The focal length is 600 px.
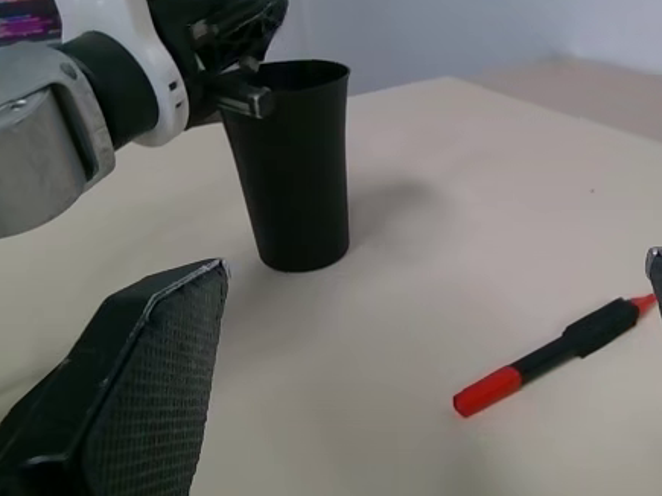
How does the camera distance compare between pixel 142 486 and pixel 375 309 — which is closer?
pixel 142 486

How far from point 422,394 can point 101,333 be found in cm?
21.6

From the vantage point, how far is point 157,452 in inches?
2.88

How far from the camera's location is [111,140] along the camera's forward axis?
0.251 m

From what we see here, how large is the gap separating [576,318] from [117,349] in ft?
0.908

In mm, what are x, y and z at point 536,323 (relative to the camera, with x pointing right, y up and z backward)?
(105, -38, -300)

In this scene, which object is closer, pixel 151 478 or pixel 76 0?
pixel 151 478

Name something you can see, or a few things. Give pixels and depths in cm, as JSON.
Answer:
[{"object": "red marker", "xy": [553, 355], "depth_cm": 26.8}]

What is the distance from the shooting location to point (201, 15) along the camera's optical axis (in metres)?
0.269

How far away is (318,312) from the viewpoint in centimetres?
33.3

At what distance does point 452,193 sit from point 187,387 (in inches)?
14.94

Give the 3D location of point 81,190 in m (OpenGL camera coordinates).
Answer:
(-0.097, 0.022, -0.243)

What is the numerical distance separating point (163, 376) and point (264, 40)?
25.7cm

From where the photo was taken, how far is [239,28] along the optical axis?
28.2cm

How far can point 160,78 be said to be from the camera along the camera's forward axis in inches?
9.90

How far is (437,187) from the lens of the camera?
455mm

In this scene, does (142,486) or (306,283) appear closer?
(142,486)

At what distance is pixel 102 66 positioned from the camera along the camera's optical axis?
243mm
